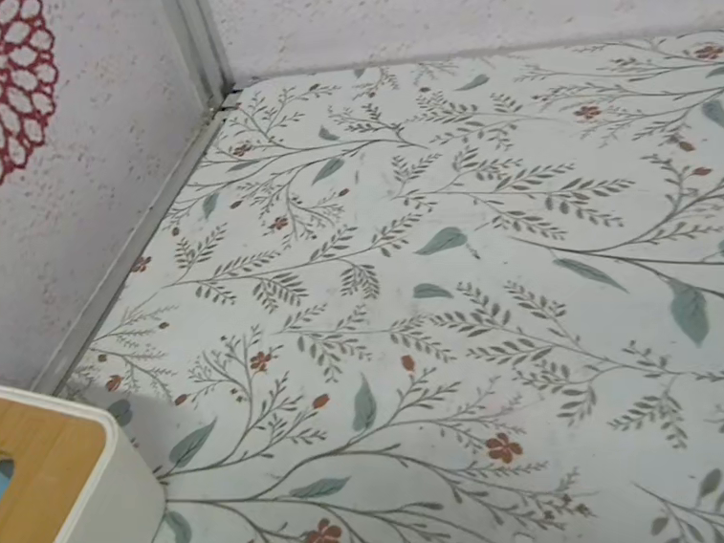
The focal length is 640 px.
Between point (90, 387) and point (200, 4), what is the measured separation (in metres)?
0.385

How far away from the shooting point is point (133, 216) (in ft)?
1.861

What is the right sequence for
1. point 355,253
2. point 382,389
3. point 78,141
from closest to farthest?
point 382,389 → point 355,253 → point 78,141

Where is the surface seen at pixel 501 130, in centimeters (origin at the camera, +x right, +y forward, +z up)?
(9.4, 47.2, 9.5)

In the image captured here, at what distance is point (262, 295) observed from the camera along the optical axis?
41.2cm

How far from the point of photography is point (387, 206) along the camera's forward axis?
1.456ft

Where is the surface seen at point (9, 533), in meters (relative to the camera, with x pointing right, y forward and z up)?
(-0.151, 0.261, -0.105)

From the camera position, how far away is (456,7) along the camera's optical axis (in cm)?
56.6

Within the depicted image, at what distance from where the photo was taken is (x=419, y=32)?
58.8 cm

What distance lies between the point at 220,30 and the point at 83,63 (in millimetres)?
174

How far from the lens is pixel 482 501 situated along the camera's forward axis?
0.300 meters

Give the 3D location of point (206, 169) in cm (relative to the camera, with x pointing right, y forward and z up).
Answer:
(-13.5, 52.5, 8.1)

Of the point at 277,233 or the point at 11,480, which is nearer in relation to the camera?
the point at 11,480

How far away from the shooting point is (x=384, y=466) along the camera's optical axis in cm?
31.9

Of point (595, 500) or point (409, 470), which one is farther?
point (409, 470)

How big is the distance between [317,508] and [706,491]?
0.160 metres

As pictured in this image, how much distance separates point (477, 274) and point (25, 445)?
0.256 meters

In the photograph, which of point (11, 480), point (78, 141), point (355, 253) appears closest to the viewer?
point (11, 480)

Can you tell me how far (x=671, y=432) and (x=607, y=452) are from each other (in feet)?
0.091

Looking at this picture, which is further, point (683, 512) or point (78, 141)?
point (78, 141)

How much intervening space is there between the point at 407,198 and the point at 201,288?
15.2 centimetres

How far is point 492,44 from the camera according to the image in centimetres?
58.1

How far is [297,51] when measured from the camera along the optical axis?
0.627 metres
